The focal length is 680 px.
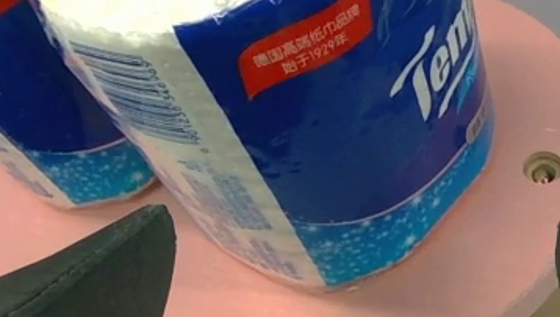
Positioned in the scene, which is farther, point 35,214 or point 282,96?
point 35,214

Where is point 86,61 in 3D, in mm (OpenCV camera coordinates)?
(-42, -22, 156)

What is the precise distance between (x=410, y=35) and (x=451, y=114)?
0.037 meters

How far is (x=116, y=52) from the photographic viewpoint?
145mm

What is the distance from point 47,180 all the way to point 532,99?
0.580 ft

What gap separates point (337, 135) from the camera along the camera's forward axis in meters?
0.164

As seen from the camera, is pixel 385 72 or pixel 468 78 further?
pixel 468 78

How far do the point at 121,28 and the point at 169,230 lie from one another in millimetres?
44

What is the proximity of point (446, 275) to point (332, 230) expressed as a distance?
0.142ft

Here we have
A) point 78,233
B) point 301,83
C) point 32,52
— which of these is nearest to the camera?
point 301,83

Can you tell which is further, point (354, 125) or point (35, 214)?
point (35, 214)

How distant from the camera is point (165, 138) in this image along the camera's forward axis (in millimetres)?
167

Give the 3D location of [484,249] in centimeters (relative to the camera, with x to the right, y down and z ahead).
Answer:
(6.4, 2.9, 20.7)

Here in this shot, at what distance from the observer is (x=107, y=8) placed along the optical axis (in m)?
0.149

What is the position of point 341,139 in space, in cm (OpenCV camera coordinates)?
(1.5, -0.5, 16.5)

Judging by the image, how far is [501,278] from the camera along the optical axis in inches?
7.87

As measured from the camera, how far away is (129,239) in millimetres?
128

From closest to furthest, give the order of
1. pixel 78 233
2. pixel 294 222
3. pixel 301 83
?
pixel 301 83 → pixel 294 222 → pixel 78 233

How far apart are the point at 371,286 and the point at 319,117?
0.248 ft

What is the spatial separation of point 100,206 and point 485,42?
0.528 ft

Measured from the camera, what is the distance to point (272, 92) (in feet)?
0.491

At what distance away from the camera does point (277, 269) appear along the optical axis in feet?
0.693

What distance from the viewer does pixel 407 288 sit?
208 mm
